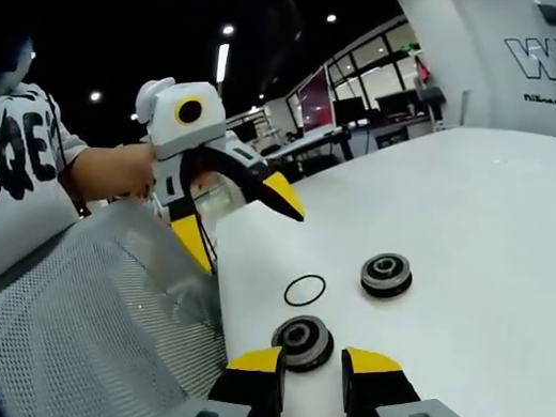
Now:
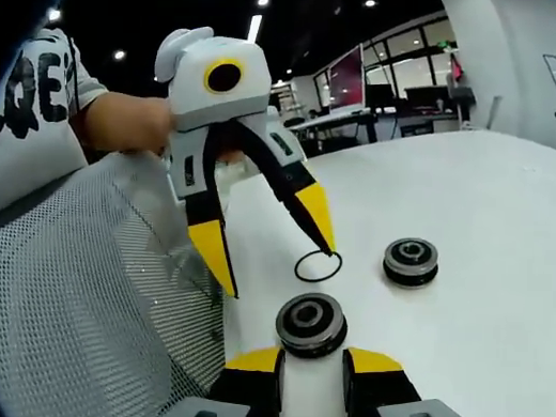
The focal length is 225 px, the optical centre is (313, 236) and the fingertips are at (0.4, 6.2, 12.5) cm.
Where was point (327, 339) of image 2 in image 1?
[316, 354]
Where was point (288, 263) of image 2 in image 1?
[277, 290]
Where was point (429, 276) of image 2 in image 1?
[404, 286]
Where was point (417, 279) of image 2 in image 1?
[393, 290]
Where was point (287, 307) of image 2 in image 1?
[279, 330]
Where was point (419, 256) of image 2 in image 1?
[392, 269]
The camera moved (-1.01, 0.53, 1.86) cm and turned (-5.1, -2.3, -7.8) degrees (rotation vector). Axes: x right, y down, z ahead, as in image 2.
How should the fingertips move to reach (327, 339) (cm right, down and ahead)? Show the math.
Same point in image 1: (316, 354)
Lens distortion: too large to triangulate
Estimated depth ≈ 11.6 cm
Right of the camera ≈ 0.8 cm
Down from the camera ≈ 5.7 cm
Offset = (right, down, depth) - fingertips = (0.8, 5.7, 11.6) - (0.4, 6.2, 12.5) = (0.4, -0.5, -0.9) cm
Between the fingers? yes
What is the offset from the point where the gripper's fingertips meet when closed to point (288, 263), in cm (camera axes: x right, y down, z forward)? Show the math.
Same point in image 1: (277, 290)
Lens distortion: small
Corrected for the turn = (277, 290) rotated by (5.1, 2.3, 7.8) degrees = (281, 264)
Parallax in x = 281 - 288 = -7 px, too small to triangulate
Estimated depth ≈ 21.2 cm
Right of the camera = (x - centre x) × depth / focal length = (288 - 313) × 21.2 / 225 = -2.4 cm
Down from the camera = (y - centre y) × depth / focal length = (263 - 236) × 21.2 / 225 = 2.5 cm
Offset = (right, down, depth) - fingertips = (-2.4, 2.5, 21.2) - (0.4, 6.2, 12.5) = (-2.8, -3.7, 8.7) cm
Between the fingers? no
